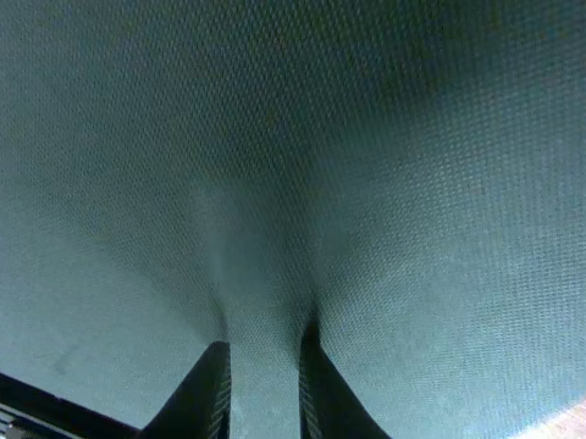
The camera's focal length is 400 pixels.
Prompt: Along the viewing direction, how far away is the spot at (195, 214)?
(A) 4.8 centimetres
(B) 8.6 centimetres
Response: (B) 8.6 centimetres

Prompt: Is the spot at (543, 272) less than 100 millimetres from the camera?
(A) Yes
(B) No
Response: (A) Yes

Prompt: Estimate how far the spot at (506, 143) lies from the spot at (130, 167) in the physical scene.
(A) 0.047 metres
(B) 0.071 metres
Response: (B) 0.071 metres

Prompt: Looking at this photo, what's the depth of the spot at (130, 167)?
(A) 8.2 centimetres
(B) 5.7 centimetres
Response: (A) 8.2 centimetres

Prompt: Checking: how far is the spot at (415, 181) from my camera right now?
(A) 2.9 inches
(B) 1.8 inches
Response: (A) 2.9 inches

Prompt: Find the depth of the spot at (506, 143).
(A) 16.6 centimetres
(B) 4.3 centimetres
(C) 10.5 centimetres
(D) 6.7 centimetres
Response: (D) 6.7 centimetres

